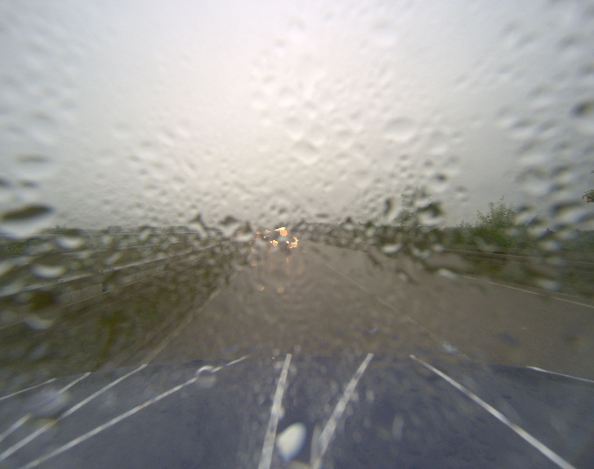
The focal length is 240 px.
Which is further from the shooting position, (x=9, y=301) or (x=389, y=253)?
(x=389, y=253)

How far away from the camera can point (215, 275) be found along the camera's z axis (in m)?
8.18

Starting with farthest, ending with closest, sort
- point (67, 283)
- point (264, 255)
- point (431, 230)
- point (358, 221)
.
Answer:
point (358, 221) > point (431, 230) > point (264, 255) > point (67, 283)

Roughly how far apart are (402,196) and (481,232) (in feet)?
23.9

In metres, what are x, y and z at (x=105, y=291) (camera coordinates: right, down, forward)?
(-2.94, 0.87, 3.62)

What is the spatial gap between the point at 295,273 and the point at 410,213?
1475 centimetres

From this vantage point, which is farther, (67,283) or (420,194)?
(420,194)

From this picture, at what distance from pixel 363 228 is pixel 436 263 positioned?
2126cm

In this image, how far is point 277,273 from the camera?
9437 mm

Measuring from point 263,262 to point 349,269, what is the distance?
4811 mm

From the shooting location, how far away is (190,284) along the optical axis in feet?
21.7

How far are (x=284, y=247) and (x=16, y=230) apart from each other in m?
15.4

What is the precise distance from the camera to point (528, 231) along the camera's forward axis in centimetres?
1253

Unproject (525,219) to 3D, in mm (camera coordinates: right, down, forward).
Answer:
(12217, -823, 13285)

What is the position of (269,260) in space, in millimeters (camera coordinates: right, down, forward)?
(-1530, 1439, 13588)

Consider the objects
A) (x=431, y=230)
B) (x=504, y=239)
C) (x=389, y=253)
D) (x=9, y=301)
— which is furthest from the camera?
(x=431, y=230)

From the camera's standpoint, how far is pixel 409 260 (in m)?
11.9

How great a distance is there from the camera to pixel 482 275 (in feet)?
25.6

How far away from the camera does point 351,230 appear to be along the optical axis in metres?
31.6

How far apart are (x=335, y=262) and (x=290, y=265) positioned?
2383mm

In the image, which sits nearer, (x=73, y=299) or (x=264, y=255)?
(x=73, y=299)

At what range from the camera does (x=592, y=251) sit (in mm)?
8783

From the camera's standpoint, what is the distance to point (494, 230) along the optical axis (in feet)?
45.3
